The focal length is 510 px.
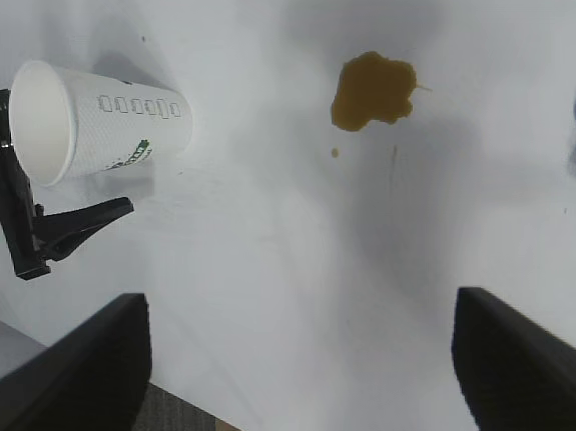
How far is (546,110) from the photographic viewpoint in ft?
0.887

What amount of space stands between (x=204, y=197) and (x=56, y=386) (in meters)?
0.337

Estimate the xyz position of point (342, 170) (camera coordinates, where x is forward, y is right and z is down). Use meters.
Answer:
(0.342, 0.036, -0.030)

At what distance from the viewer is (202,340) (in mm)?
440

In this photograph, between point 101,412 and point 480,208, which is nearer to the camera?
point 101,412

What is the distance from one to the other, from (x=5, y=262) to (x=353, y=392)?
0.441 m

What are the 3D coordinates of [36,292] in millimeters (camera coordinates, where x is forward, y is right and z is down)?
(568, -273, 84)

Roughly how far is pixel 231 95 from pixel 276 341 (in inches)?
7.49

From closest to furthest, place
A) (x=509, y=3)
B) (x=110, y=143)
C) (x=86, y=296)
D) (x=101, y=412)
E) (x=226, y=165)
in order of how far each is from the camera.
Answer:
(x=101, y=412)
(x=509, y=3)
(x=110, y=143)
(x=226, y=165)
(x=86, y=296)

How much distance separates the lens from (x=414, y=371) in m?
0.335

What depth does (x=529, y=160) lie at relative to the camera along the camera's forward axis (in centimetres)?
27.8

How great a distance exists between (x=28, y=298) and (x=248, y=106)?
37.0 centimetres

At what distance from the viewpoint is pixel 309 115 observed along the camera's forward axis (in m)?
0.350

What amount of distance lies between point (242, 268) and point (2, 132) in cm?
18.8

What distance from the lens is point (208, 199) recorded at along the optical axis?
1.350 feet

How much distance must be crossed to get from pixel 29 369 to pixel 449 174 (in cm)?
26.2

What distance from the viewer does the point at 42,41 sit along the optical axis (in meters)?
0.511

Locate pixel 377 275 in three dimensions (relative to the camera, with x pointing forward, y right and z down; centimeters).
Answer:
(33.8, 5.9, 4.0)

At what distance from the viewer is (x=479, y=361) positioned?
0.353 ft

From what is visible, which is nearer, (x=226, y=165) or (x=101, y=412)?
(x=101, y=412)

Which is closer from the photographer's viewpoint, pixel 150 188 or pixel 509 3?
pixel 509 3

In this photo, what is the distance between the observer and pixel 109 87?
33.1 cm

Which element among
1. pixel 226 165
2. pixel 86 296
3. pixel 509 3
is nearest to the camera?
pixel 509 3
